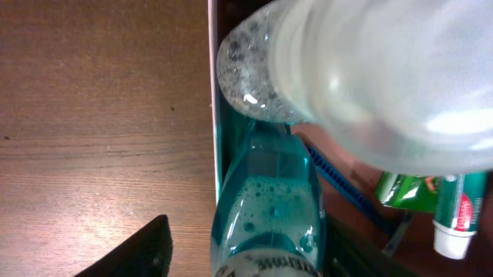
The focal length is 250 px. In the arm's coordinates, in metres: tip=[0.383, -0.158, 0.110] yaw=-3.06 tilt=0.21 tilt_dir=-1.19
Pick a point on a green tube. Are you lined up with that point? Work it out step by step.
Green tube: at (461, 193)
Spot straight below the gripper: (255, 143)
Gap right in the image ≈ 0.134 m
Gap up in the image ≈ -0.016 m
Image right, in the arm's axes = (cos(yaw), sin(yaw)) = (cos(-3.06), sin(-3.06)) = (-0.997, -0.082)
Image up, in the arm's axes = (-sin(yaw), cos(yaw)) = (0.082, -0.997)
Move = gap right × image right + gap up × image up = 0.134 × (-0.997, -0.082) + (-0.016) × (0.082, -0.997) = (-0.135, 0.005) m
Goal = tip + move = (0.383, -0.158) + (-0.135, 0.005) = (0.248, -0.153) m
Length of the move = √((-0.135)² + 0.005²) = 0.135 m
Lined up (within 0.02 m)? 0.135 ≥ 0.02, so no
